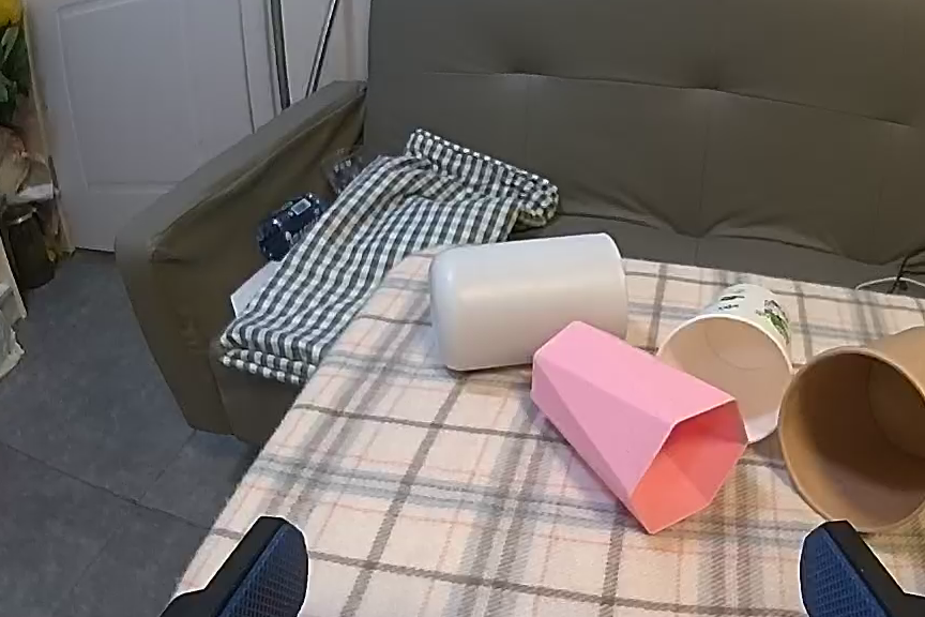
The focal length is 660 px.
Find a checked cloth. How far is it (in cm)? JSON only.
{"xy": [442, 193], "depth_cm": 97.7}
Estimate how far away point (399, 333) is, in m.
0.404
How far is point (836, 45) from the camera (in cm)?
86.8
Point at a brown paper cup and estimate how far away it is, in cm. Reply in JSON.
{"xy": [876, 421], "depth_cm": 33.6}
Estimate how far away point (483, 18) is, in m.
0.966
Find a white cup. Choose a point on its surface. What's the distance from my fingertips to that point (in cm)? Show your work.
Where the fingertips would meet: pixel (550, 516), depth ≈ 13.1 cm
White cup: pixel (733, 343), depth ≈ 31.3 cm
Ahead = object depth - fingertip depth = 31.3 - 13.1 = 18.2 cm
Right of the fingertips ≈ 8.9 cm
Down from the fingertips ≈ -3.5 cm
Distance = sqrt(ahead^2 + right^2 + down^2) = sqrt(18.2^2 + 8.9^2 + (-3.5)^2) = 20.6 cm
